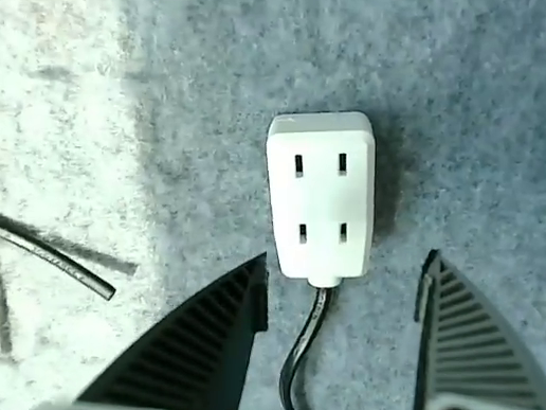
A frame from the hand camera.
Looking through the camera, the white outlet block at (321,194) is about 13.6 centimetres away.
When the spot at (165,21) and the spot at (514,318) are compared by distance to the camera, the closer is the spot at (165,21).
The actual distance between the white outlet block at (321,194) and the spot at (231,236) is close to 4.2 centimetres.
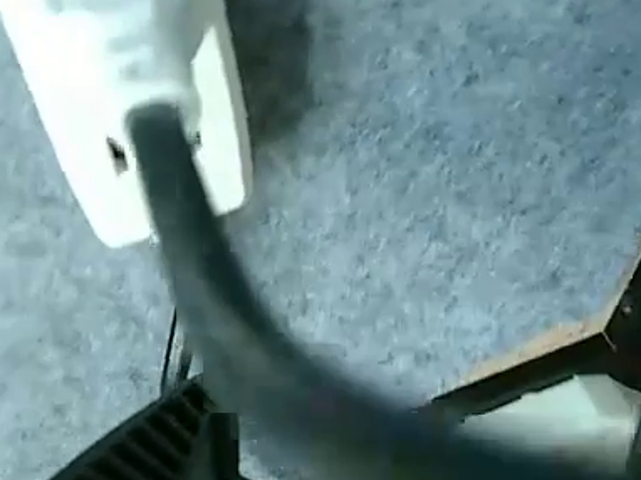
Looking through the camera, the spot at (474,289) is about 17.5 centimetres away.
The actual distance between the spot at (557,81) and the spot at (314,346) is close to 7.8 centimetres.
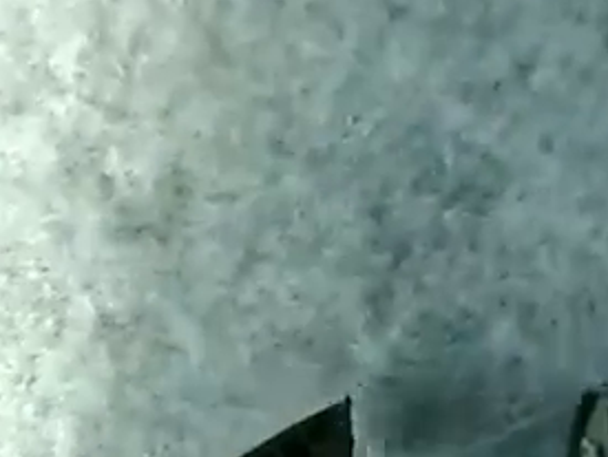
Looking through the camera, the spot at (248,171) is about 11.7 centimetres away.
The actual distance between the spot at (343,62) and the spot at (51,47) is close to 3.3 centimetres.
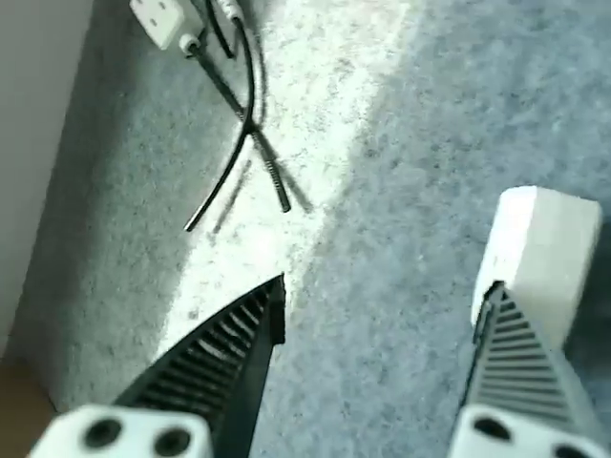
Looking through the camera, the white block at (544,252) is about 11.9 centimetres away.
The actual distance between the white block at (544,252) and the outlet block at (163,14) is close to 23.9 centimetres.
